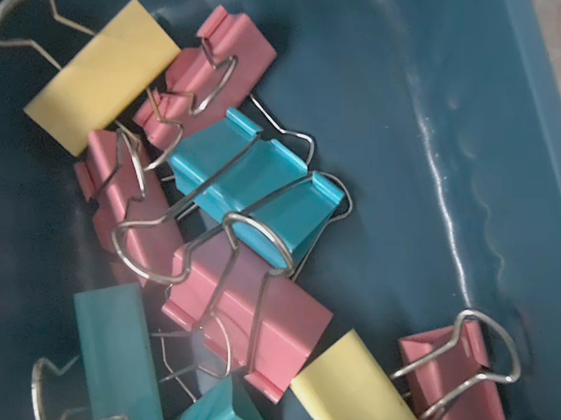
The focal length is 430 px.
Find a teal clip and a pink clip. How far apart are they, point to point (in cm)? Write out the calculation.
Teal clip: pixel (264, 185), depth ~ 14.6 cm
Pink clip: pixel (229, 35), depth ~ 15.0 cm
Gap across the image ~ 5.0 cm
Depth gap = 15.0 - 14.6 = 0.4 cm
Distance = sqrt(gap across the image**2 + depth gap**2) = sqrt(5.0**2 + 0.4**2) = 5.0 cm
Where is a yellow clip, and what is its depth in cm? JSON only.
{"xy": [354, 397], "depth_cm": 11.5}
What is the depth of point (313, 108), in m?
0.16
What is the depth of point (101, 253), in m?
0.16
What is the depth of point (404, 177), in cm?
15.6
